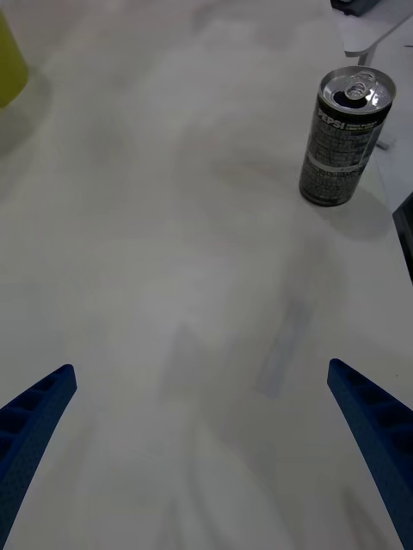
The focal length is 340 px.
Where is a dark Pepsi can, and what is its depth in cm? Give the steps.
Position in the image: (345, 138)
Endpoints: (311, 123), (374, 148)
Apparent span = sqrt((374 - 311)**2 + (148 - 123)**2) = 68 px
True span ~ 5.2 cm
Distance from the camera = focal length * true span / apparent span = 340 * 5.2 / 68 = 26.0 cm
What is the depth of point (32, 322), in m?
0.294
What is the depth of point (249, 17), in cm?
48.5
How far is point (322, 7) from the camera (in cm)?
47.8
